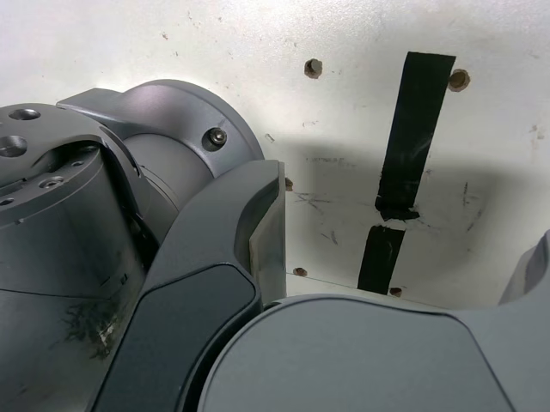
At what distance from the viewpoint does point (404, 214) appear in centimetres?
17.8

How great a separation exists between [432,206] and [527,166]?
43 millimetres

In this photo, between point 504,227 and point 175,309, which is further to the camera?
point 504,227

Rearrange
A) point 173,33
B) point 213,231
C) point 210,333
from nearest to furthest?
point 210,333 < point 213,231 < point 173,33

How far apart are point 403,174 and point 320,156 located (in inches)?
1.66

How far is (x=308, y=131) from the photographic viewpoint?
168 millimetres

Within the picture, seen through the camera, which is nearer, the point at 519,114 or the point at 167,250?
the point at 167,250

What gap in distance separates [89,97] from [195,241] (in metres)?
0.15

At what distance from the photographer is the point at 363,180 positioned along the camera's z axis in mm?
174

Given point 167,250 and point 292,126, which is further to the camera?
point 292,126

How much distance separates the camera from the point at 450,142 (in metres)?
0.15

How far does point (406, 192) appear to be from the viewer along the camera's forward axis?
0.17 m

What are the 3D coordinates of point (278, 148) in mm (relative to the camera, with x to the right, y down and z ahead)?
(3, -31, 178)

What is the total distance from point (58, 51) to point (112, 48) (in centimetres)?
3.6

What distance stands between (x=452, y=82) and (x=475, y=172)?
0.04m

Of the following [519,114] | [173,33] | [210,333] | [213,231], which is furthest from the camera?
[173,33]

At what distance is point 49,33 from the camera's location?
0.591 ft

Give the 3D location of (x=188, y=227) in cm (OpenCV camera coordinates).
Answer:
(-2.1, 0.5, 8.5)

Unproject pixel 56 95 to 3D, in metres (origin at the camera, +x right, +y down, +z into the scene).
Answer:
(-0.132, -0.068, 0.203)

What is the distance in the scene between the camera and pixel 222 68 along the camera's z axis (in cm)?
16.3

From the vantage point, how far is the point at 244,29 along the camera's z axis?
14.9 centimetres

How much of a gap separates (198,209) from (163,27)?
11.5 cm

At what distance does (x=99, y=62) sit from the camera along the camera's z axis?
181 millimetres
